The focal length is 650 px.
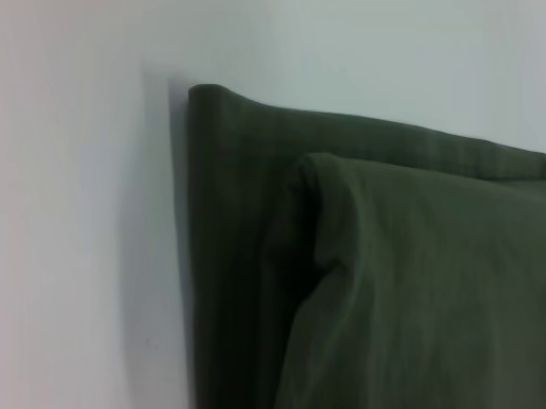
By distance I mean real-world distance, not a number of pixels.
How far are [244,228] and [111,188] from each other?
4.5cm

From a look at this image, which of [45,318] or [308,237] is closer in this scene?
[45,318]

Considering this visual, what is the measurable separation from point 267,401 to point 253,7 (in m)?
0.134

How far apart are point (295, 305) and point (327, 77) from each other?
9.6cm

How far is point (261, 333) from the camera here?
20.3 cm

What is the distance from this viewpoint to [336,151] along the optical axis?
24.6 cm

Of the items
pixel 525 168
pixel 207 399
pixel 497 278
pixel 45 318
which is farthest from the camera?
pixel 525 168

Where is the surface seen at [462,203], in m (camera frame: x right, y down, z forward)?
(0.077, 0.000, 0.263)

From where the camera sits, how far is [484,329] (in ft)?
0.888

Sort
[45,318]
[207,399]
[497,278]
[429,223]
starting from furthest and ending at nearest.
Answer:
[497,278] → [429,223] → [207,399] → [45,318]

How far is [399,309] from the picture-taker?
0.225 m

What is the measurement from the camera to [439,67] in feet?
1.041

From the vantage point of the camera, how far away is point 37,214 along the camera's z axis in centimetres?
16.4

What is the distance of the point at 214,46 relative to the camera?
214 millimetres

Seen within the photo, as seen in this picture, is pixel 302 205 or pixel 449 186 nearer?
pixel 302 205

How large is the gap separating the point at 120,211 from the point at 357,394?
9.3 centimetres

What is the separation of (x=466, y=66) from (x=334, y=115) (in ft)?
0.408

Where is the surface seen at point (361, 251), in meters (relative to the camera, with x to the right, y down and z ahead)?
(0.027, 0.014, 0.195)

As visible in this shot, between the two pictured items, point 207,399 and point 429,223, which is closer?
point 207,399

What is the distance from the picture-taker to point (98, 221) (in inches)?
6.93

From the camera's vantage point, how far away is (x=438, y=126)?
31.0cm

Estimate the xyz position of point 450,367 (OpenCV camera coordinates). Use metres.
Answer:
(0.068, 0.062, 0.248)
